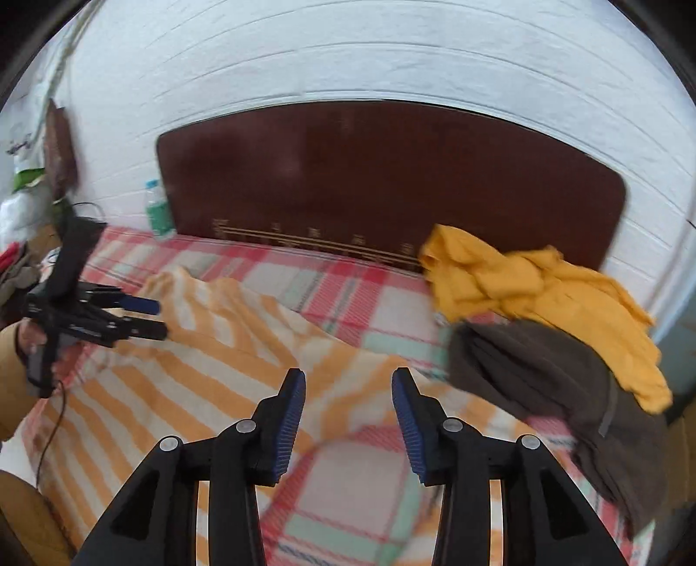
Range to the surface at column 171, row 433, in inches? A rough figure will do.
8 inches
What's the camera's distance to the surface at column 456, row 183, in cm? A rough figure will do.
31 centimetres
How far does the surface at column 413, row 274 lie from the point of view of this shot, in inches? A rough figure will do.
14 inches
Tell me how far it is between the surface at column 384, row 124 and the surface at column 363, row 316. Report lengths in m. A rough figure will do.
0.25 metres
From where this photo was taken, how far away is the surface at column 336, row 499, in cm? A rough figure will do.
17 centimetres
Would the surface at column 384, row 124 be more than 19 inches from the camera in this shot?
nope
